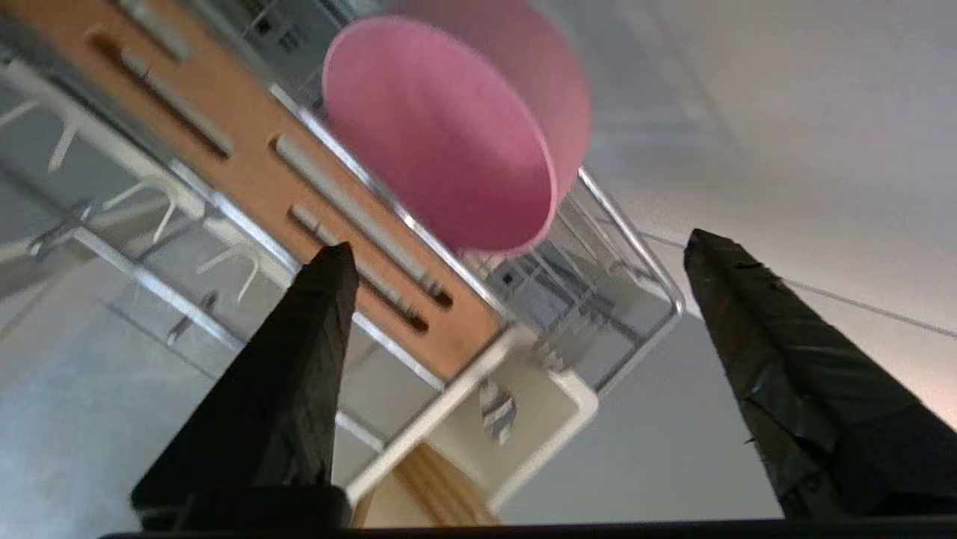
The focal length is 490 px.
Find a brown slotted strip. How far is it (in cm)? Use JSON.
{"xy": [254, 178], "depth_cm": 21.5}
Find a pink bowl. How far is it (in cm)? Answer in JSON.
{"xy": [457, 90], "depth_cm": 24.4}
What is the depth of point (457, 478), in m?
0.291
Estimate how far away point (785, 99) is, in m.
0.240
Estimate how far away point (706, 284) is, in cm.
11.6
